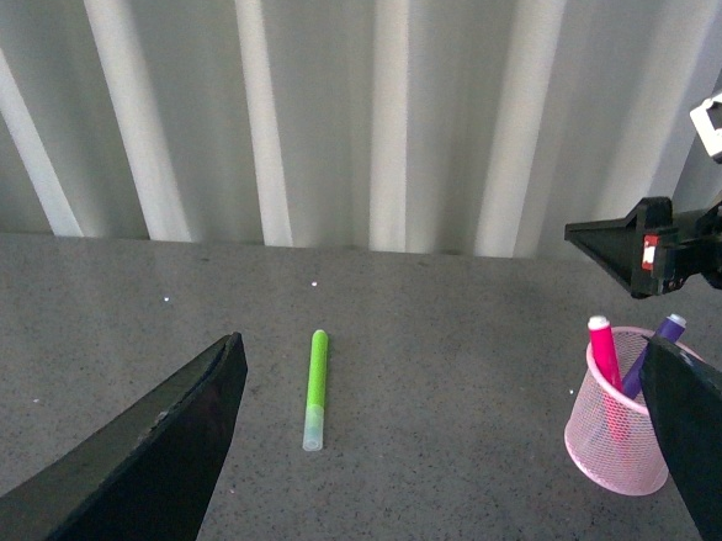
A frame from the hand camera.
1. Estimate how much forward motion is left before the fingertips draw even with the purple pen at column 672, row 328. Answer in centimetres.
19.8 centimetres.
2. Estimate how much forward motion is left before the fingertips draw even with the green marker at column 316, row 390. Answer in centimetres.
24.5 centimetres.
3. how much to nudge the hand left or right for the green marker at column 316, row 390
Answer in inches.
Left: 3.1 inches.
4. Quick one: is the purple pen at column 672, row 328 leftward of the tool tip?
No.
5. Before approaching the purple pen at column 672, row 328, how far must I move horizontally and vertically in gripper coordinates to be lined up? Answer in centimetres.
Right: 19.1 centimetres, down: 15.3 centimetres.
